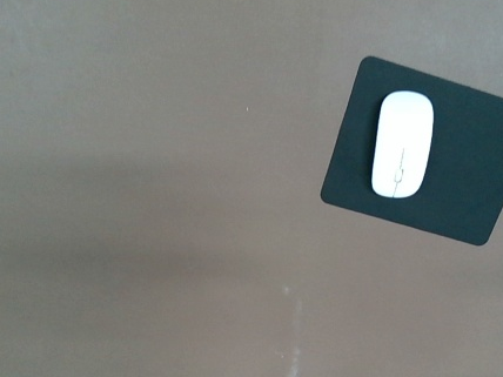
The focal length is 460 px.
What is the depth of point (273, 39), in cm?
46.6
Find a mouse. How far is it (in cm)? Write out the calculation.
Position in the image: (401, 143)
Opposite edges: (395, 197), (410, 91)
Span in the image = sqrt((410 - 395)^2 + (197 - 91)^2) = 107 px
Physical span: about 11.2 cm
Depth = focal length * physical span / span in the image = 460 * 11.2 / 107 = 48.1 cm
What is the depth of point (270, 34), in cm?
46.5
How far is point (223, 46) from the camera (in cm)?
46.8
